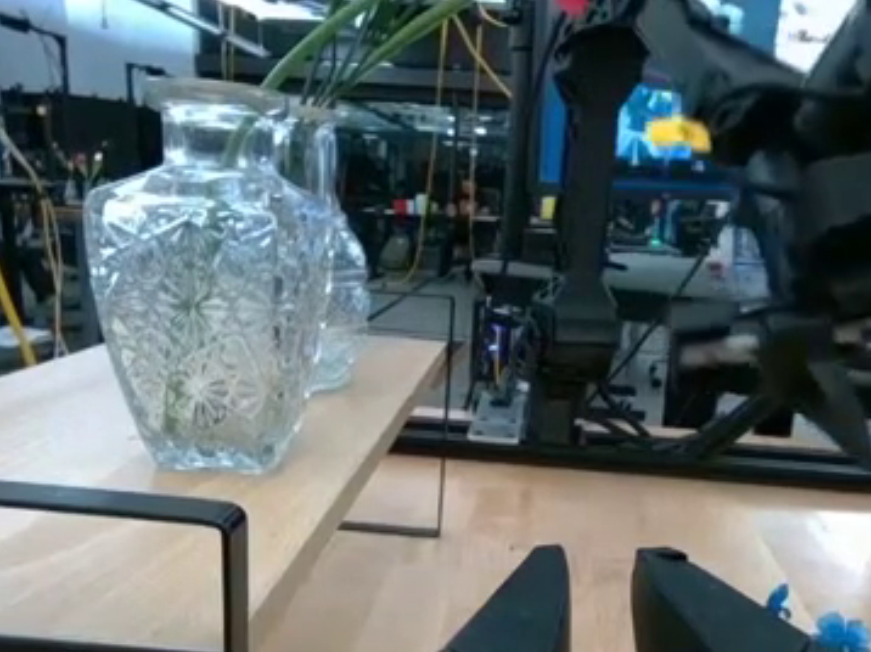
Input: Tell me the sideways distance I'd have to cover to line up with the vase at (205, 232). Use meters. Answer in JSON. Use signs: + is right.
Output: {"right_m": -0.109}
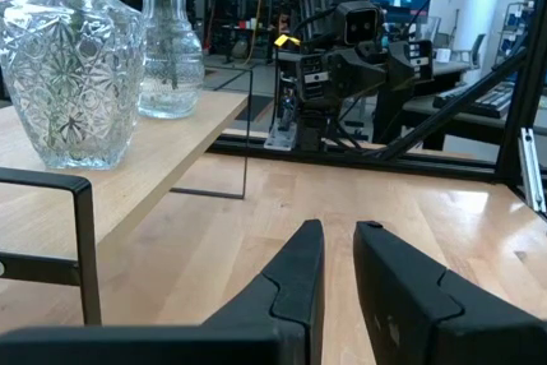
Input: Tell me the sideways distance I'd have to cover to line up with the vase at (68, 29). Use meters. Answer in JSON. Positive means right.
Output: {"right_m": -0.129}
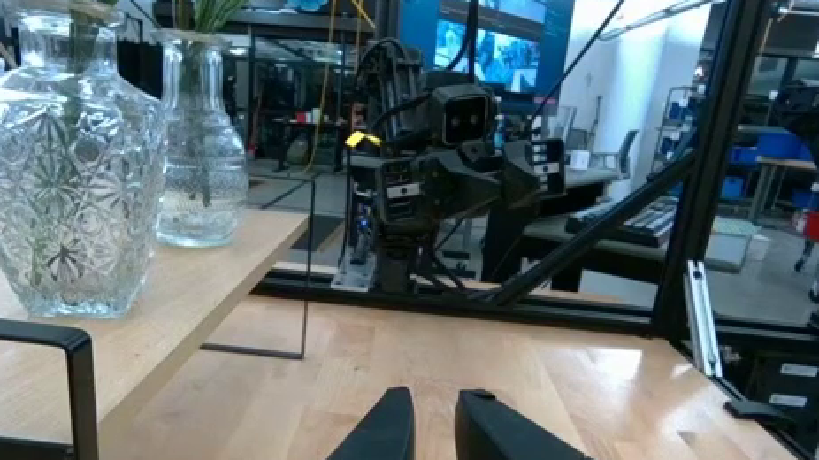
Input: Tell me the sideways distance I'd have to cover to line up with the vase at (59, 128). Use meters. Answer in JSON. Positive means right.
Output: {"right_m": -0.129}
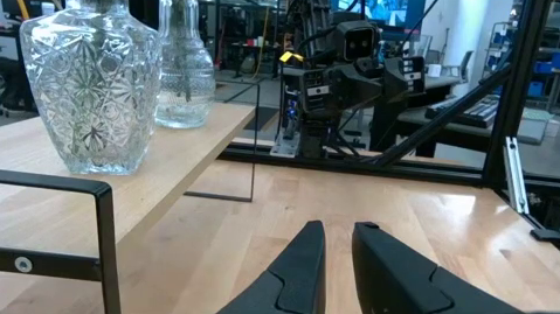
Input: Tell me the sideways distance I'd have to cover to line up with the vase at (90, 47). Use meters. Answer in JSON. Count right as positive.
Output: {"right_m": -0.129}
